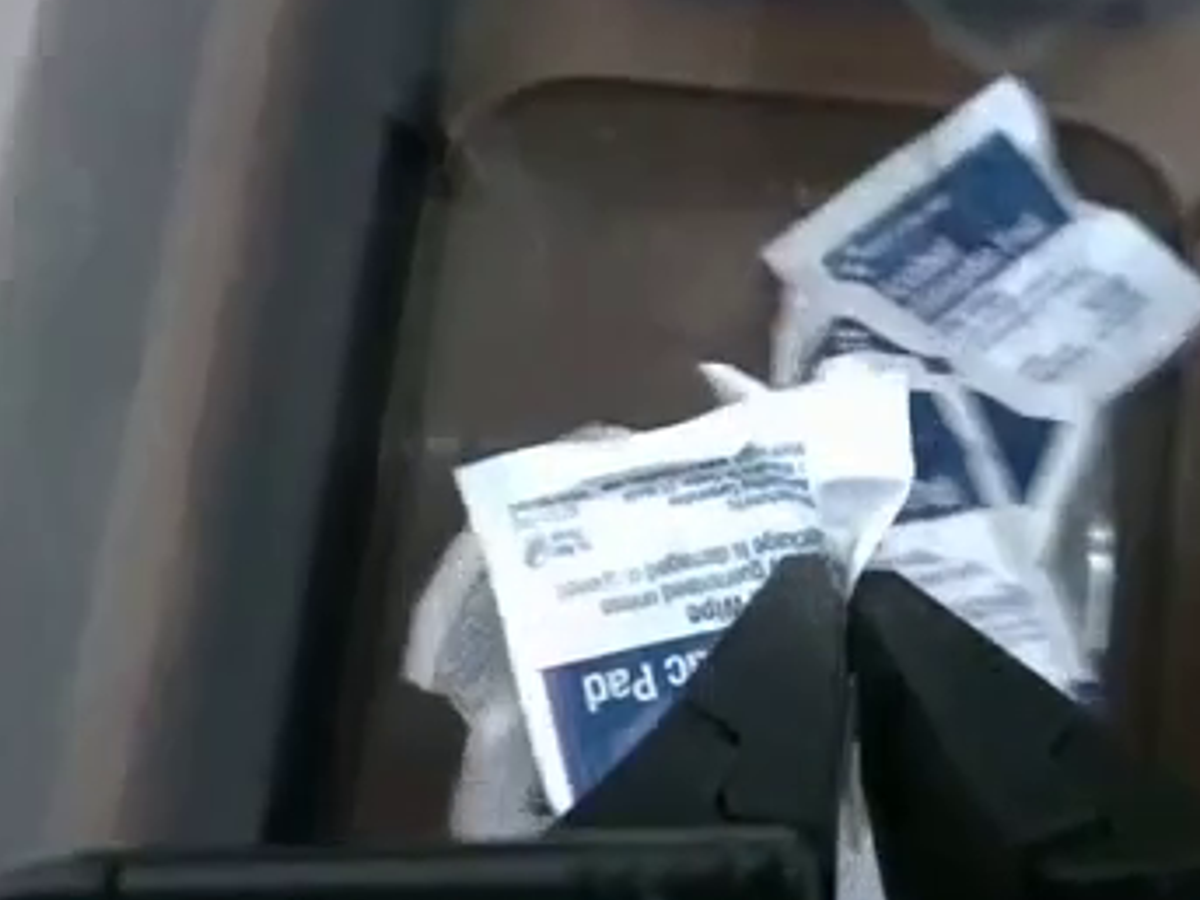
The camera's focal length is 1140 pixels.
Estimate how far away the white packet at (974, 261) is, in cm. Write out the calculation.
Real span: about 4.9 cm
Edge pixels: (883, 163), (1104, 402)
Apparent span = sqrt((1104 - 883)^2 + (402 - 163)^2) = 326 px
Distance from the camera = focal length * real span / apparent span = 1140 * 4.9 / 326 = 17.1 cm
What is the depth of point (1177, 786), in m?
0.07
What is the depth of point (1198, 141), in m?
0.18
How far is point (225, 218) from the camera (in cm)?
14.1
